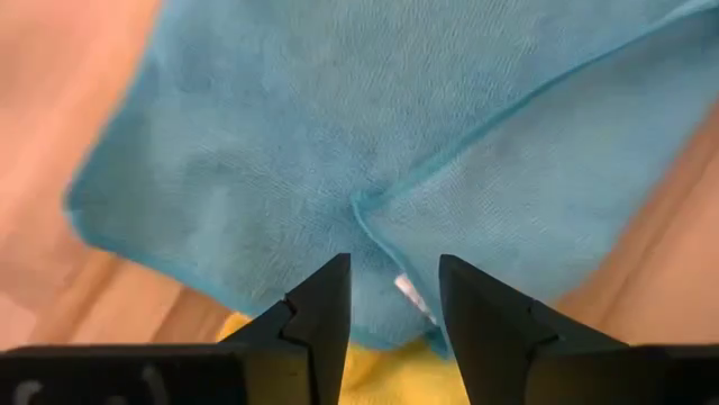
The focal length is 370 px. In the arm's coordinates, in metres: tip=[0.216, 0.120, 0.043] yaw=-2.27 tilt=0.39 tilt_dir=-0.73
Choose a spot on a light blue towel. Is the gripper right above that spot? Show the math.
Light blue towel: at (400, 131)
Spot straight below the gripper: (385, 255)
Offset right in the picture ≈ 0.007 m
Offset up in the picture ≈ 0.053 m
Picture right, in the arm's axes = (cos(yaw), sin(yaw)) = (cos(-2.27), sin(-2.27)) = (-0.644, -0.765)
Picture up, in the arm's axes = (-sin(yaw), cos(yaw)) = (0.765, -0.644)
Move = offset right × picture right + offset up × picture up = 0.007 × (-0.644, -0.765) + 0.053 × (0.765, -0.644) = (0.036, -0.039) m
Target = tip + move = (0.216, 0.120) + (0.036, -0.039) = (0.252, 0.081) m
Length of the move = √(0.036² + (-0.039)²) = 0.053 m
Lined up (within 0.02 m)? 0.053 ≥ 0.02, so no
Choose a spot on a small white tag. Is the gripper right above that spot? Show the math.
Small white tag: at (402, 282)
Spot straight below the gripper: (385, 255)
Offset right in the picture ≈ 0.007 m
Offset up in the picture ≈ -0.012 m
Picture right, in the arm's axes = (cos(yaw), sin(yaw)) = (cos(-2.27), sin(-2.27)) = (-0.644, -0.765)
Picture up, in the arm's axes = (-sin(yaw), cos(yaw)) = (0.765, -0.644)
Move = offset right × picture right + offset up × picture up = 0.007 × (-0.644, -0.765) + (-0.012) × (0.765, -0.644) = (-0.014, 0.002) m
Target = tip + move = (0.216, 0.120) + (-0.014, 0.002) = (0.202, 0.122) m
Length of the move = √((-0.014)² + 0.002²) = 0.014 m
Lined up (within 0.02 m)? 0.014 < 0.02, so yes
